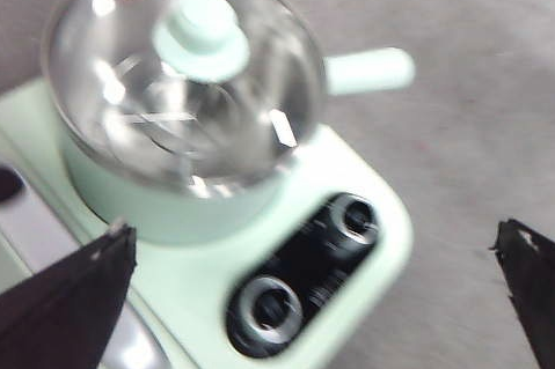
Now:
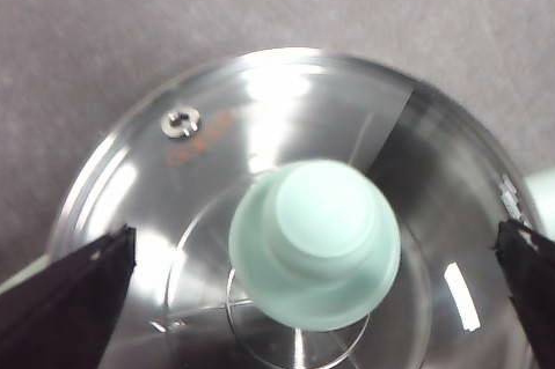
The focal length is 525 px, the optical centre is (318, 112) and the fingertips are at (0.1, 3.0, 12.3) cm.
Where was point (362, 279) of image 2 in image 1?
[225, 51]
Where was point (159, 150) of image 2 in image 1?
out of view
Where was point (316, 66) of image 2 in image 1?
out of view
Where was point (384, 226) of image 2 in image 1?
[237, 29]
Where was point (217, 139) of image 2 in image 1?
out of view
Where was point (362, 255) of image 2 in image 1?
[225, 35]
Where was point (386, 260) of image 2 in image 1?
[238, 48]
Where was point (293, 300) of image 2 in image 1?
[187, 60]
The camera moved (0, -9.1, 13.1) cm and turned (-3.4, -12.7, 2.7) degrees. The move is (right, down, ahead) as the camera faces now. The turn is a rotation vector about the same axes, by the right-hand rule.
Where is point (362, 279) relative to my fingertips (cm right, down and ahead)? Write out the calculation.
In image 1: (225, 51)
Lens distortion: small
Corrected for the turn = (225, 51) rotated by (3.4, 12.7, -2.7) degrees = (339, 22)
Disparity in y = 22 - 279 = -257 px
Pixels from centre = 22 - 112 = -90 px
Depth = (focal length · move down - pixels from centre · move ahead) / disparity = (525 · (-9.1) - (-90) · 13.1) / (-257) = (-4777.5 - (-1179)) / (-257) = -3598.5 / (-257) = 14.0 cm
Right of the camera = (x - centre x) · depth / focal length = (362 - 318) · 14.0 / 525 = 1.2 cm
Down from the camera = (y - centre y) · depth / focal length = (279 - 112) · 14.0 / 525 = 4.5 cm
Offset = (right, down, depth) - fingertips = (1.2, 4.5, 14.0) - (0.1, 3.0, 12.3) = (1.1, 1.5, 1.7) cm
Would closing now pinch that exact spot? no
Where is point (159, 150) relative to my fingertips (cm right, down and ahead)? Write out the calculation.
In image 1: out of view, so can't triangulate
Depth by eye ≈ 18.4 cm
Right of the camera = (x - centre x) · depth / focal length = (159 - 318) · 18.4 / 525 = -5.6 cm
Down from the camera = (y - centre y) · depth / focal length = (150 - 112) · 18.4 / 525 = 1.3 cm
Offset = (right, down, depth) - fingertips = (-5.6, 1.3, 18.4) - (0.1, 3.0, 12.3) = (-5.7, -1.7, 6.1) cm
Would closing now pinch that exact spot? no
